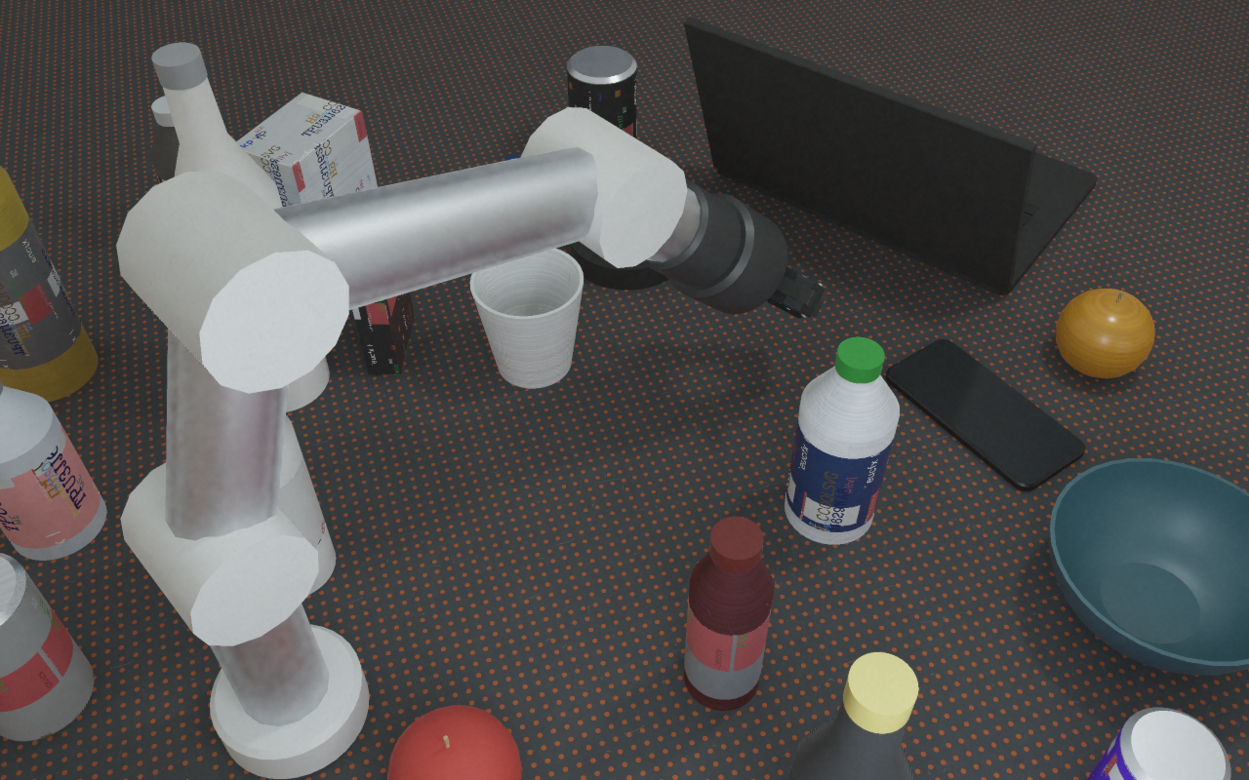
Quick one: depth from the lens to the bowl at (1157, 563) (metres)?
0.794
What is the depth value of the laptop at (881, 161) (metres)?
0.944
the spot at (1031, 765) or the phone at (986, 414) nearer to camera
spot at (1031, 765)
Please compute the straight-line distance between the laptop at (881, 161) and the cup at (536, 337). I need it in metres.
0.334
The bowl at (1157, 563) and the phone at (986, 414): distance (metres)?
0.168
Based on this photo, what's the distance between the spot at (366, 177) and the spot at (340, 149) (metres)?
0.049
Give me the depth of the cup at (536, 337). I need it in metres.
0.868
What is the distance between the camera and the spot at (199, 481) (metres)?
0.531
